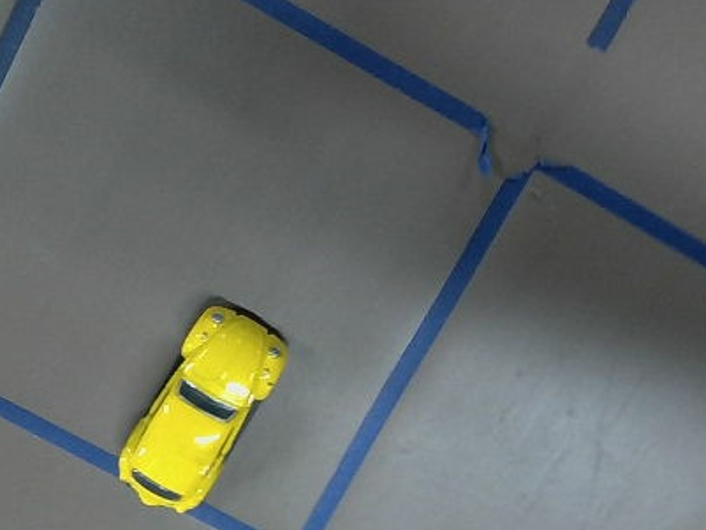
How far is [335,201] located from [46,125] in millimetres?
135

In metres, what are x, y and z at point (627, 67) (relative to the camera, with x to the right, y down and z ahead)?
(0.122, -0.088, 0.362)

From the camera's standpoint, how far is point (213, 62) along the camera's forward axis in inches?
14.44

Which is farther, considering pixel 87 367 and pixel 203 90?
pixel 87 367

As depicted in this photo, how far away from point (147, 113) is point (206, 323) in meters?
0.099

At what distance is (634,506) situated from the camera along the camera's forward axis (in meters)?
0.398

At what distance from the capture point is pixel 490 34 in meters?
0.361

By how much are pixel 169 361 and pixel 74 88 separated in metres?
0.133

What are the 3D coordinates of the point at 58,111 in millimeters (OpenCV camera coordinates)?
(-133, -69, 372)

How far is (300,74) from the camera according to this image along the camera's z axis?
1.203ft

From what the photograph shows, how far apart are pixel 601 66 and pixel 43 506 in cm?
34.0

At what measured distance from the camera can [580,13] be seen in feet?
1.175

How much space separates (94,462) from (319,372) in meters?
0.120

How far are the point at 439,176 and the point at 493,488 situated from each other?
15.6 centimetres

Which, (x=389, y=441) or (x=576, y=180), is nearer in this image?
(x=576, y=180)

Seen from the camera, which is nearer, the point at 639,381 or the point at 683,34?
the point at 683,34

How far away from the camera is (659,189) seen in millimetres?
371

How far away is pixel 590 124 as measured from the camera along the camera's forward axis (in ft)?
1.202

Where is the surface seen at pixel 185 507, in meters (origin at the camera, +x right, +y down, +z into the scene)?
(-0.078, 0.114, 0.381)

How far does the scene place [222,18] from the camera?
363 mm

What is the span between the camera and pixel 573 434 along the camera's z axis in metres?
0.392
